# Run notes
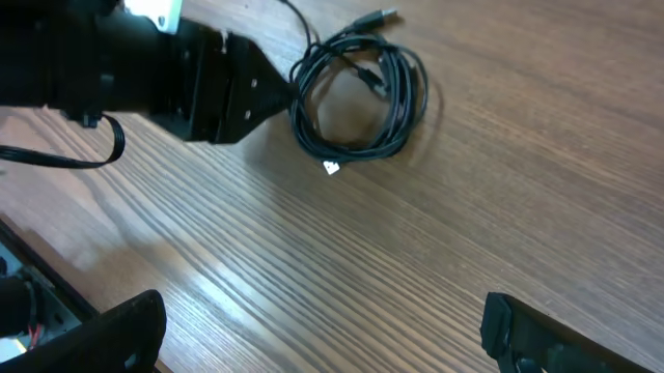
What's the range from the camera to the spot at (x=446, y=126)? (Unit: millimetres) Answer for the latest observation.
278 mm.
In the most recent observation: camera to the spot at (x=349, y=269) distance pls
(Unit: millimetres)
291 mm.
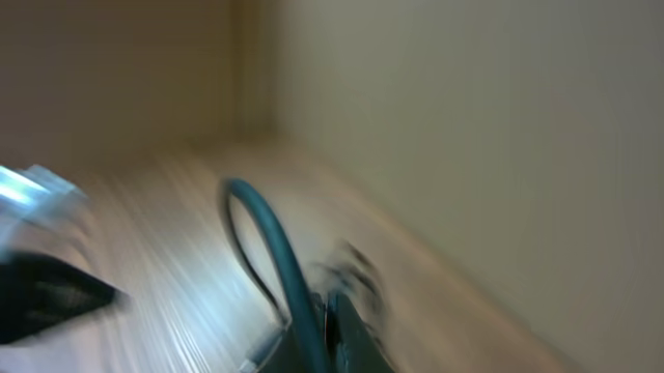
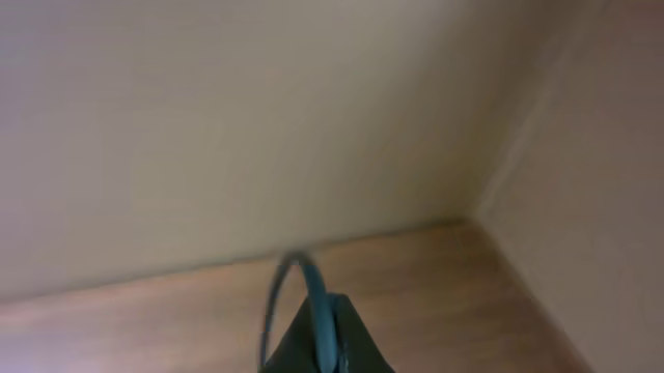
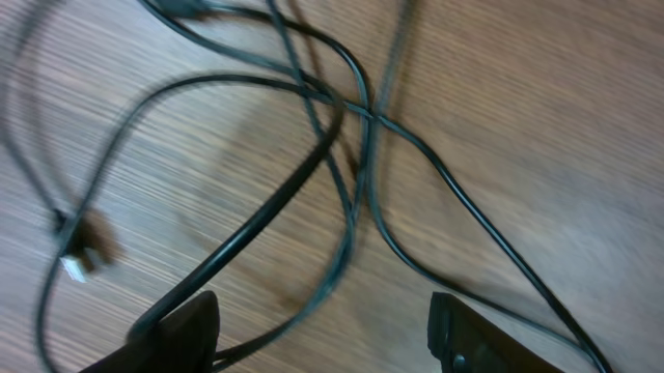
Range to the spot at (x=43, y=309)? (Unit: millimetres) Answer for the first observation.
354 mm.
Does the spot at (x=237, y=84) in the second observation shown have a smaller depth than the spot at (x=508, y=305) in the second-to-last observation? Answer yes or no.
No.
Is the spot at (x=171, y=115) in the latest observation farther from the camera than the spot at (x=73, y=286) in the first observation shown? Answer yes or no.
No.
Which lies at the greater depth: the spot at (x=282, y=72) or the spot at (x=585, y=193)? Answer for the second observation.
The spot at (x=282, y=72).
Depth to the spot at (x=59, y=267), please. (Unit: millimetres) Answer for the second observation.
264 mm.
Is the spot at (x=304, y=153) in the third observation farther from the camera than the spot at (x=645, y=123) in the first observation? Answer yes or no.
Yes.
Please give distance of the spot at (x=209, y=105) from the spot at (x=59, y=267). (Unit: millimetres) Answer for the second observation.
728 mm.
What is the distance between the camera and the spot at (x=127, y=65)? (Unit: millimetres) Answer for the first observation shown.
173 mm.
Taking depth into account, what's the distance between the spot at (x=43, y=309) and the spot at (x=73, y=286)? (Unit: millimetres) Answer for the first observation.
34 mm.
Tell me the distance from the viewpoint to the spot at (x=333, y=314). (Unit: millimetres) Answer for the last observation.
161 mm.
